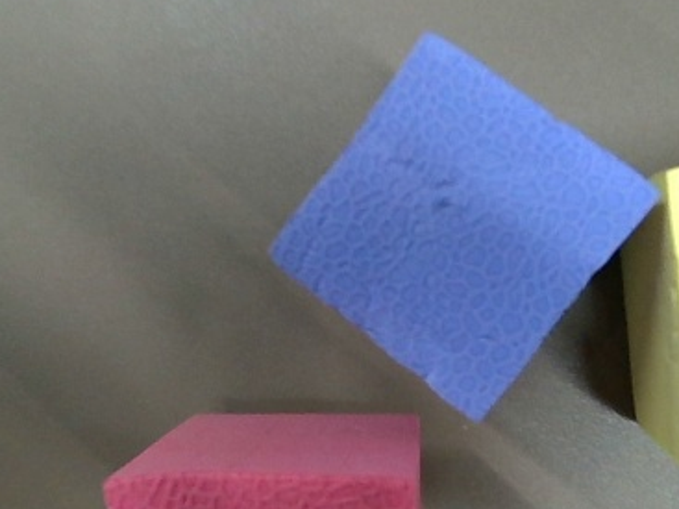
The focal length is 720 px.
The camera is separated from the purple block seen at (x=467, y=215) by 15 centimetres.
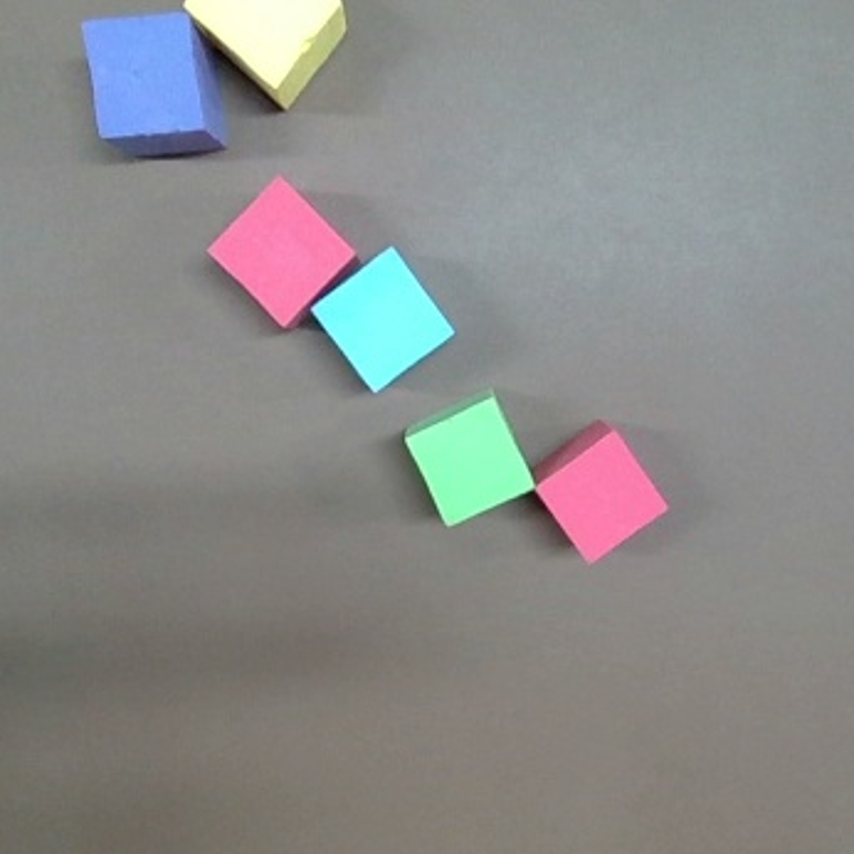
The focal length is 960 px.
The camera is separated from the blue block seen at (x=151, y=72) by 51 centimetres.
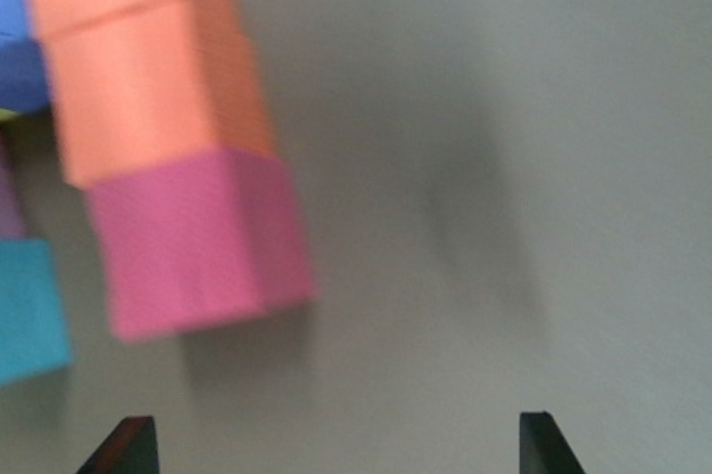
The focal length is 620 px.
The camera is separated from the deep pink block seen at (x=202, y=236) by 22 centimetres.
